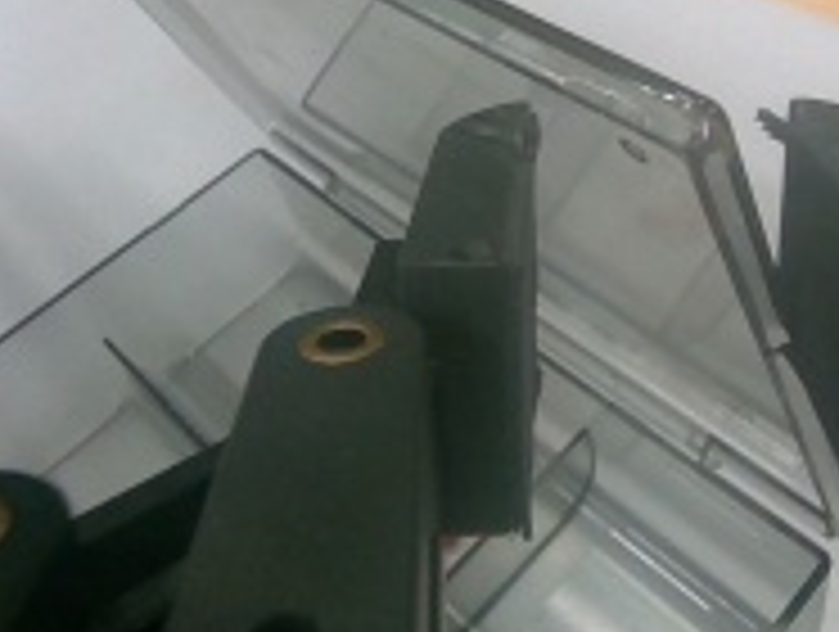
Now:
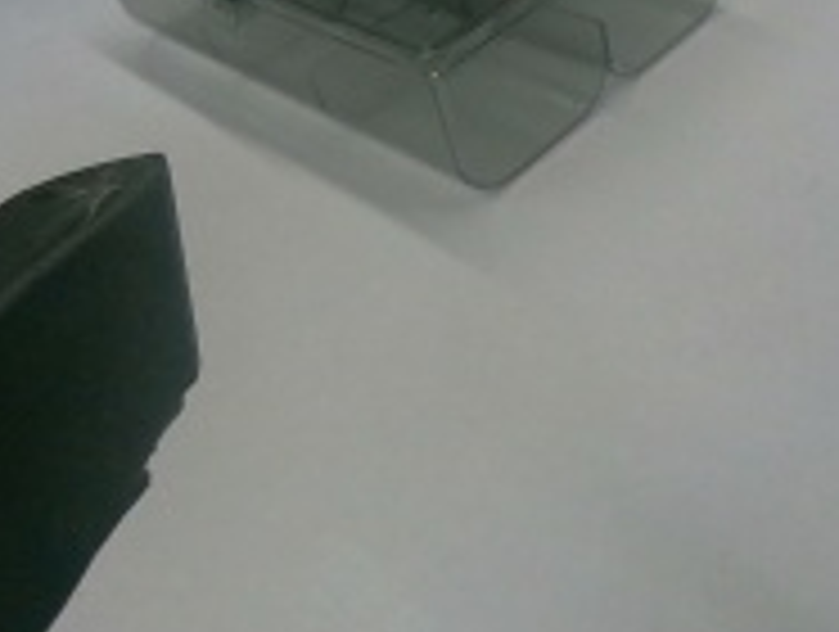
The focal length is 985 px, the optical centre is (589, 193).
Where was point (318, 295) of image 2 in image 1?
out of view
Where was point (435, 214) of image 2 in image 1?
out of view
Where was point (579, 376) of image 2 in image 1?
out of view
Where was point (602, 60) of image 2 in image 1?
out of view
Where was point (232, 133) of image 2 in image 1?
out of view
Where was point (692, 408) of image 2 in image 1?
out of view
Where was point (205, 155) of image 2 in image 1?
out of view
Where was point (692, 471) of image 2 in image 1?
out of view
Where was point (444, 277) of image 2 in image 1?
out of view
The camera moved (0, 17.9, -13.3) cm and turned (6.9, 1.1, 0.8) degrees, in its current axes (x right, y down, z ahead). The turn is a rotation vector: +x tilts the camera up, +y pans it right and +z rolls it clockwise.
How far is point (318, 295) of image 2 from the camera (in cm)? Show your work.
Match in image 1: out of view, so can't triangulate
Estimated depth ≈ 24.9 cm
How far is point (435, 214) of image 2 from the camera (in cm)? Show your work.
Match in image 1: out of view, so can't triangulate
Estimated depth ≈ 26.6 cm
